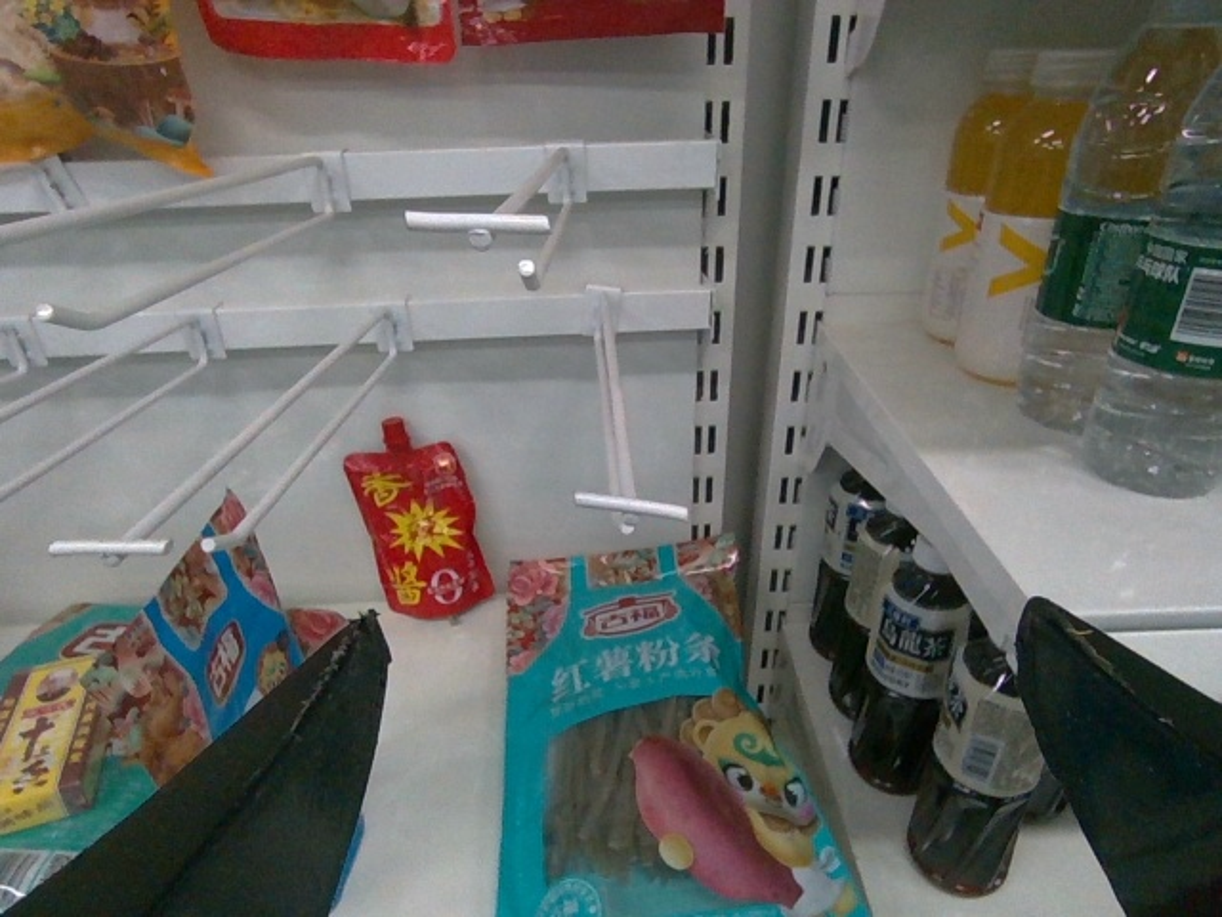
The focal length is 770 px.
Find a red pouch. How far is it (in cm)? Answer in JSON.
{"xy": [413, 497], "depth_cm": 61.8}
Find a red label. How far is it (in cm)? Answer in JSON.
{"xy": [625, 616], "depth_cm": 59.7}
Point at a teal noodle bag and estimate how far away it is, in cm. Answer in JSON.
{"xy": [655, 801], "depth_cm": 44.2}
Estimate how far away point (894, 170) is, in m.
0.533
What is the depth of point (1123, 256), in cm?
37.1
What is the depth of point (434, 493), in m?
0.618
